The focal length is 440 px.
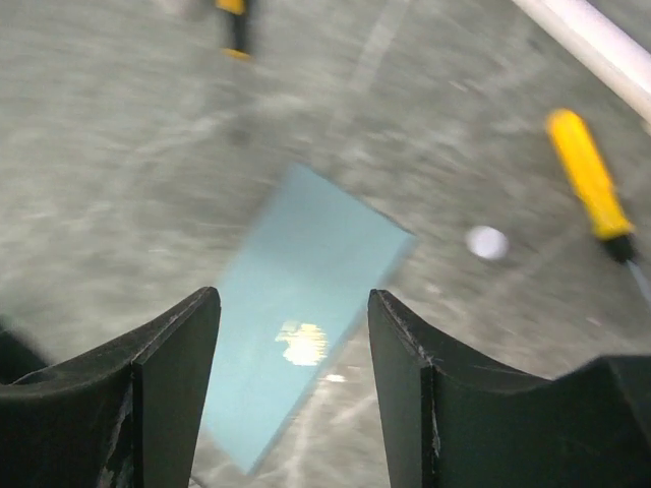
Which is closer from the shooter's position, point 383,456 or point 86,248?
point 383,456

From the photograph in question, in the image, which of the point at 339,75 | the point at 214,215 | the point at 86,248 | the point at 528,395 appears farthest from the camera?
the point at 86,248

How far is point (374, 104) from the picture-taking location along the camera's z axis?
0.332 m

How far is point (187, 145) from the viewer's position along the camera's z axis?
0.381m

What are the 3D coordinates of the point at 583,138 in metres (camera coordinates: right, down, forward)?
(0.158, -0.064, 0.273)

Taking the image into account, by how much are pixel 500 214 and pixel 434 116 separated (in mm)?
84

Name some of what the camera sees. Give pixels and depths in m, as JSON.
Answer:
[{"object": "yellow-handled screwdriver", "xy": [589, 183], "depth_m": 0.270}]

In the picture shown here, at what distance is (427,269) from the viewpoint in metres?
0.310

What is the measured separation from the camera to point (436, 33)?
32.3 cm

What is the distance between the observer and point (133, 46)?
40.9 cm

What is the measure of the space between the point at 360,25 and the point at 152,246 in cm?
25.2

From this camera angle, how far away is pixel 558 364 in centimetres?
28.1

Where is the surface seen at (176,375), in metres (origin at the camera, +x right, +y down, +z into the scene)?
(-0.034, 0.030, 0.100)

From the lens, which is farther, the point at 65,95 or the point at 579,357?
the point at 65,95

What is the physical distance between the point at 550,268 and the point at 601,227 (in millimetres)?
38

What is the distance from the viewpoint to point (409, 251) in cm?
31.4

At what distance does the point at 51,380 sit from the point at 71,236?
39.8cm

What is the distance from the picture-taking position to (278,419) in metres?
0.331
